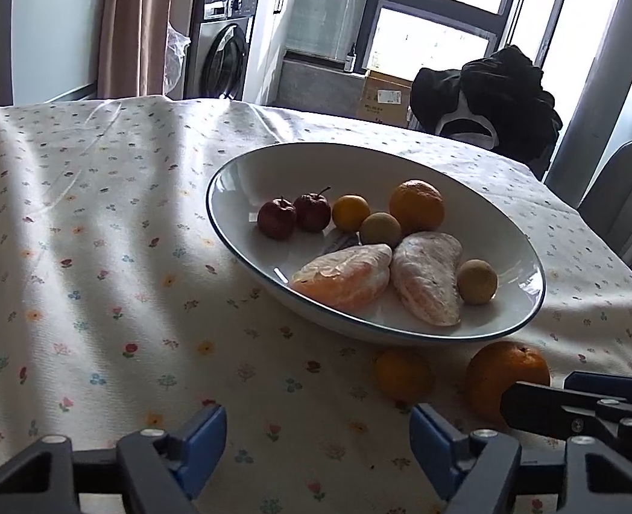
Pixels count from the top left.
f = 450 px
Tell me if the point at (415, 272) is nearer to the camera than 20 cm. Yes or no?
no
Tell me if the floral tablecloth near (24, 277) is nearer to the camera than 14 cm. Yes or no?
no
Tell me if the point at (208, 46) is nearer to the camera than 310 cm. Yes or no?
yes
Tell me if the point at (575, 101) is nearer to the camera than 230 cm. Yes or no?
yes
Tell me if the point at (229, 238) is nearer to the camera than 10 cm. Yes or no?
no
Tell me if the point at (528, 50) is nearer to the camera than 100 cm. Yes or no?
no
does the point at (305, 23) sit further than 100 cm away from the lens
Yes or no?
yes
